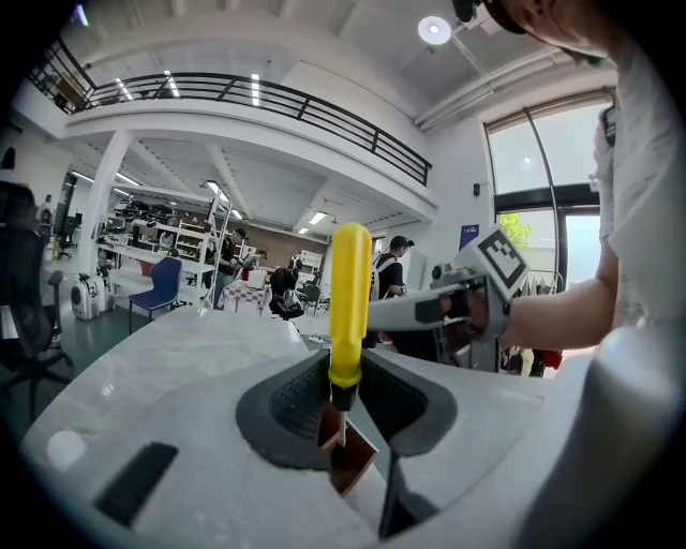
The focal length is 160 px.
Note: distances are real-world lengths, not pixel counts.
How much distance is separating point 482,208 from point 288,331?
301.9 centimetres

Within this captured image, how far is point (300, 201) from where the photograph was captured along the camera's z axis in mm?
3911

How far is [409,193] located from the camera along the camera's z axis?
2547 millimetres

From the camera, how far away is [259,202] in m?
4.317

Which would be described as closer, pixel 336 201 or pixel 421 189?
pixel 421 189

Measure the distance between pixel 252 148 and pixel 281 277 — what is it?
6.984ft

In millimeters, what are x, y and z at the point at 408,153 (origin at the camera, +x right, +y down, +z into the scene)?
(1349, -2433, 2772)

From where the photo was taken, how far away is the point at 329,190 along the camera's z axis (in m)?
3.203

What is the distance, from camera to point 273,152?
1.733 metres

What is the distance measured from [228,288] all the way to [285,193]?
2.587 meters

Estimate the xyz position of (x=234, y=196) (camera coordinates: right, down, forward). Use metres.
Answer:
(-3.031, -2.082, 3.760)

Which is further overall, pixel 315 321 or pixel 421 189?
pixel 315 321

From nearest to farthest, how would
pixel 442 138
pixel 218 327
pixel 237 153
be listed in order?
pixel 218 327
pixel 237 153
pixel 442 138

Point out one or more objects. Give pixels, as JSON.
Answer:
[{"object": "brown wooden container", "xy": [345, 455]}]

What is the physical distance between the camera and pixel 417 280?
113.00 inches

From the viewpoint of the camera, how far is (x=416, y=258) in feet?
9.292

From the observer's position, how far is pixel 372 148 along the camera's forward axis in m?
2.413

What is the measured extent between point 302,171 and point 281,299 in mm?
2337
